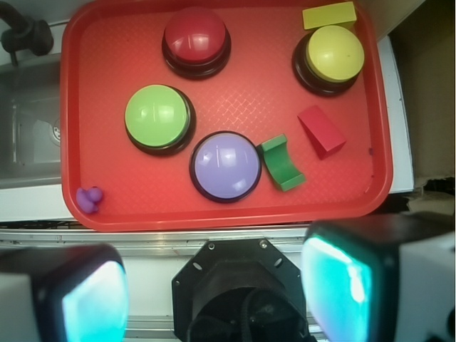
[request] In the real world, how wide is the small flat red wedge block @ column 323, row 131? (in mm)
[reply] 35 millimetres.
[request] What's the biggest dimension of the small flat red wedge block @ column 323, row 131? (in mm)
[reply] 65 millimetres.
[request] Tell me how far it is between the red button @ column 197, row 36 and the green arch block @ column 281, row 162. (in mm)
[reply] 183 millimetres.
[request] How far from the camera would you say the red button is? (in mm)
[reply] 273 millimetres.
